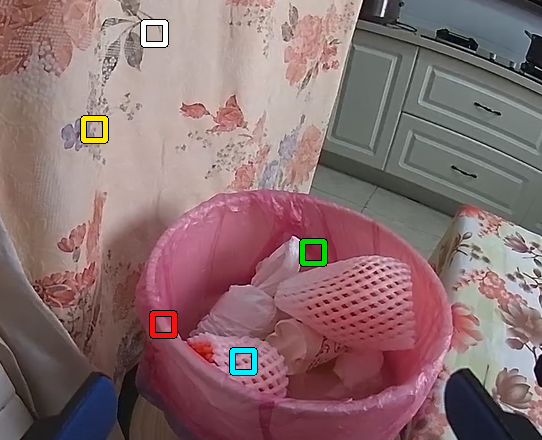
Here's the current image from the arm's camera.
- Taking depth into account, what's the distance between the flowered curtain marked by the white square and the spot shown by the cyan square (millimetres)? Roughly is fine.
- 269 millimeters
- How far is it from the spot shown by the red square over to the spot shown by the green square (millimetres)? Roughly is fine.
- 211 millimeters
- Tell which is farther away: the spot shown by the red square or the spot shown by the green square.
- The spot shown by the green square
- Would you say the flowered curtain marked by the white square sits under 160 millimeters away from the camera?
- No
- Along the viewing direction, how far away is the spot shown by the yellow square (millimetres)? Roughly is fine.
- 261 millimeters
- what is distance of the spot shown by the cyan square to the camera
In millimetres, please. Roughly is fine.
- 279 millimeters
